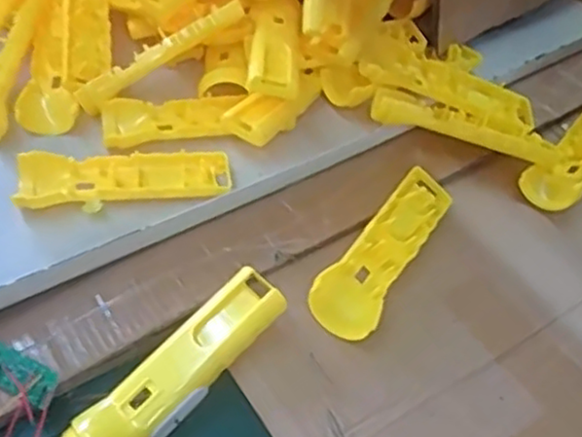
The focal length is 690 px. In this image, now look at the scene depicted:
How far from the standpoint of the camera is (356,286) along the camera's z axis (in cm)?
49.3

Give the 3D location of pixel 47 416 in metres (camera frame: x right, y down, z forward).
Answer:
(-0.159, 0.129, 0.456)

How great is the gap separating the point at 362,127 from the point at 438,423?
25.4 centimetres

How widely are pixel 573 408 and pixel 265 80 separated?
322 mm

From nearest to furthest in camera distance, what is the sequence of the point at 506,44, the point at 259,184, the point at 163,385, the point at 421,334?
the point at 163,385
the point at 421,334
the point at 259,184
the point at 506,44

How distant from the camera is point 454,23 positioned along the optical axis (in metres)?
0.652

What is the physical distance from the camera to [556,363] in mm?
484

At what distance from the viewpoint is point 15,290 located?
18.35 inches

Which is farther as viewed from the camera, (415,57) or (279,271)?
(415,57)

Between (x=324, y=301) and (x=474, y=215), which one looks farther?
(x=474, y=215)

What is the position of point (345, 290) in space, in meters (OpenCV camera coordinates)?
(0.038, 0.051, 0.486)

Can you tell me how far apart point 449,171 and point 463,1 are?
17.6 centimetres

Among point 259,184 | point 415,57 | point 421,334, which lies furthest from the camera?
point 415,57

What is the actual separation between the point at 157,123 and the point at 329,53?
6.32 inches

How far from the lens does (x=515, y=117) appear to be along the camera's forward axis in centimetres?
60.9

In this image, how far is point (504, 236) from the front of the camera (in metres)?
0.553

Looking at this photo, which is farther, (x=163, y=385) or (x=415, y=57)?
(x=415, y=57)

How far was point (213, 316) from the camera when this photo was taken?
46.7 centimetres

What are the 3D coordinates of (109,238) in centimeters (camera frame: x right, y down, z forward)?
(-12.9, 1.4, 49.2)

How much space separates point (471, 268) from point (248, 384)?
0.634 feet

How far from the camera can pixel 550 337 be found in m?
0.498

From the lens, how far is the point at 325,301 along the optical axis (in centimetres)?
47.5

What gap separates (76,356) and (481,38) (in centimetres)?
49.0
